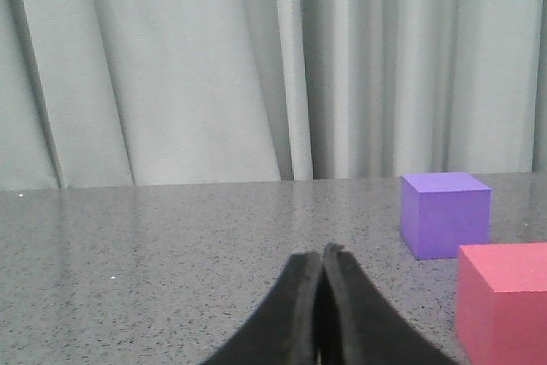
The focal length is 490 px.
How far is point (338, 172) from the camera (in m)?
0.691
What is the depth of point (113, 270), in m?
0.410
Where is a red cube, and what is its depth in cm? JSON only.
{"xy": [534, 312], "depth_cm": 24.3}
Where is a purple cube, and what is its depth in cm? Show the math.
Location: (443, 205)
Edge pixels: (401, 215), (488, 215)
Size in the image = 488 - 401 = 87 px
True size ≈ 7.8 cm
Depth = focal length * true size / size in the image = 490 * 7.8 / 87 = 43.9 cm
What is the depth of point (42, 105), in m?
0.645
